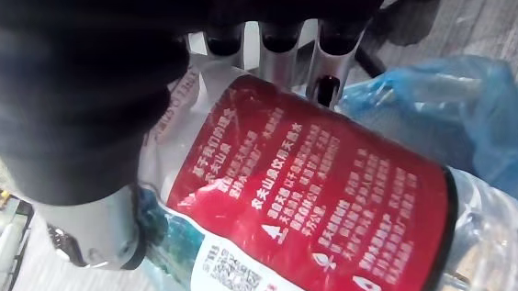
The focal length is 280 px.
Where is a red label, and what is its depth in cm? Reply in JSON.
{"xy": [332, 206], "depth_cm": 7.3}
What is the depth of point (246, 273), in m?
0.077
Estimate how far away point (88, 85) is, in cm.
4.5
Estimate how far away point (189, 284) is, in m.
0.083
